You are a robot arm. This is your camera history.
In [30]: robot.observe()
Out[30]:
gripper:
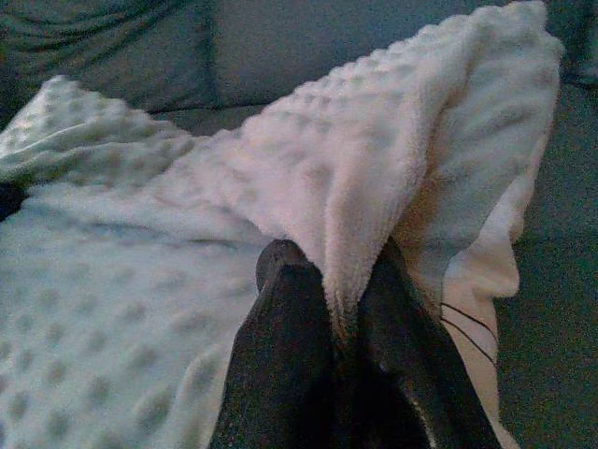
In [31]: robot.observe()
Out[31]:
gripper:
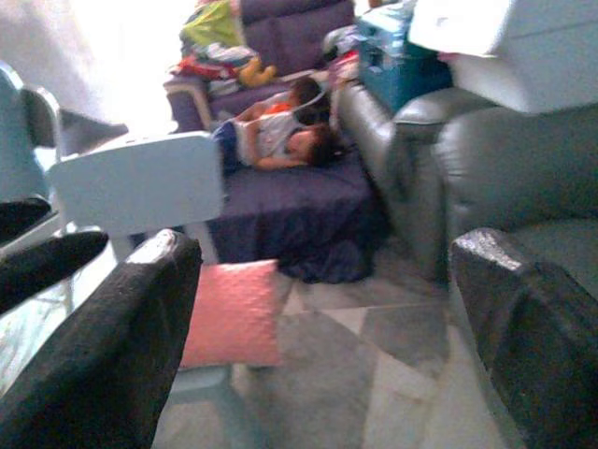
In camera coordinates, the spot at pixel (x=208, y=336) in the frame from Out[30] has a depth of 97 millimetres.
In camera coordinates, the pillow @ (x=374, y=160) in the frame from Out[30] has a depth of 90 millimetres.
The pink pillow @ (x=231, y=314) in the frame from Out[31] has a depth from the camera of 723 millimetres.
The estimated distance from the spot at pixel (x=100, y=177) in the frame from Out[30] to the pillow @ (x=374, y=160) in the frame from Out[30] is 188 millimetres.
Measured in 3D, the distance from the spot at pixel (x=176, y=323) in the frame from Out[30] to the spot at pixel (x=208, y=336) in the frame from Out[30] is 11 millimetres.
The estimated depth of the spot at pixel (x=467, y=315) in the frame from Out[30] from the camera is 94 millimetres.
